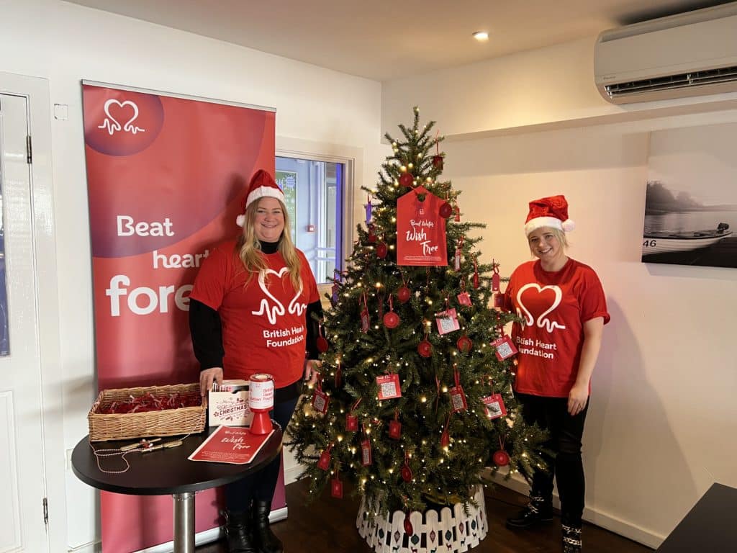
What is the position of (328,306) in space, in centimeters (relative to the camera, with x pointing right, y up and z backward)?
(-25, -19, -342)

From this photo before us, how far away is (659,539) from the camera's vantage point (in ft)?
8.57

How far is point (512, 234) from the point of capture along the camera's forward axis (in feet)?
10.5

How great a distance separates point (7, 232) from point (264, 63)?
4.98ft

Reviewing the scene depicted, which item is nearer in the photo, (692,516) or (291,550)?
(692,516)

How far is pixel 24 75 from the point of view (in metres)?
2.18

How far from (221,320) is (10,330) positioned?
0.85 m

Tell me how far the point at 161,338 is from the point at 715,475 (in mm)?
2639

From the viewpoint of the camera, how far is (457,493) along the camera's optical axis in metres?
2.43

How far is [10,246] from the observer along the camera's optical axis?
2.21m

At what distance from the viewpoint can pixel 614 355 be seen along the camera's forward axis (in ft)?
9.06

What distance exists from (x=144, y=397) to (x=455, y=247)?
1.42 metres

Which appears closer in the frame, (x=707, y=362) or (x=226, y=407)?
(x=226, y=407)

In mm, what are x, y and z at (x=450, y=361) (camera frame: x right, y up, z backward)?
(355, -368, -2336)

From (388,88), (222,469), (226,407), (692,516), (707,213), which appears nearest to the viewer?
(692,516)

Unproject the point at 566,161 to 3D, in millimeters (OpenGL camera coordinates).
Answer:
(1073, 624, -2918)

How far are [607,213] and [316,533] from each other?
2.20 meters

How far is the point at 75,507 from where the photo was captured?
2.43 meters

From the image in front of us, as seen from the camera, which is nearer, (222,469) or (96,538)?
(222,469)

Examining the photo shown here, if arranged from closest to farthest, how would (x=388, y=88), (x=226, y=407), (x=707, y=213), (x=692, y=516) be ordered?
(x=692, y=516) → (x=226, y=407) → (x=707, y=213) → (x=388, y=88)

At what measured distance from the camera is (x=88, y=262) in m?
2.39

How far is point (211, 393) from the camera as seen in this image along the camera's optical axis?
190 centimetres

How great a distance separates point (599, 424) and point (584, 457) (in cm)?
21
